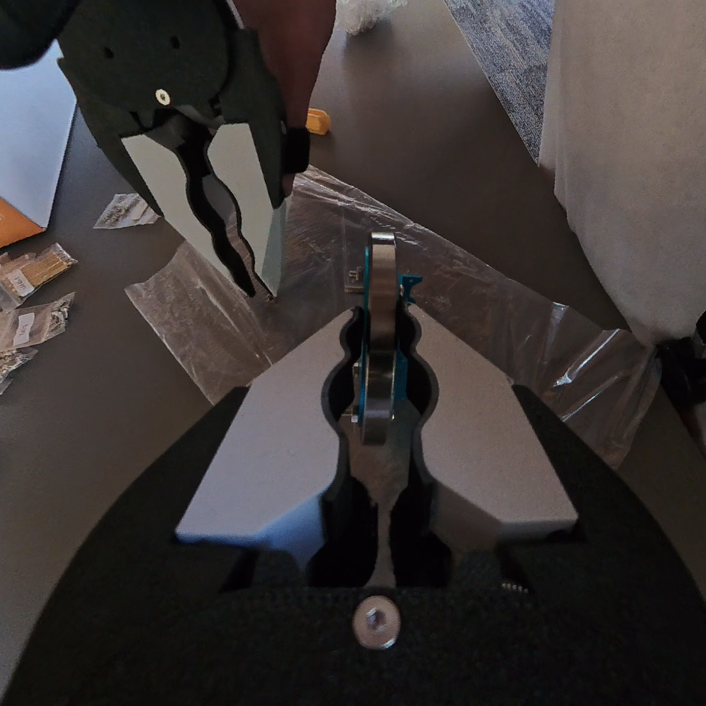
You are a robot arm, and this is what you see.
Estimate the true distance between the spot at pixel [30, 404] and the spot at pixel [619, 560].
331 mm
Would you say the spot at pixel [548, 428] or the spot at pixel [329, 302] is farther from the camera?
the spot at pixel [329, 302]
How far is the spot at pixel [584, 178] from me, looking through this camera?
202 mm
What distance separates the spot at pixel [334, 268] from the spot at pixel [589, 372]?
165 mm
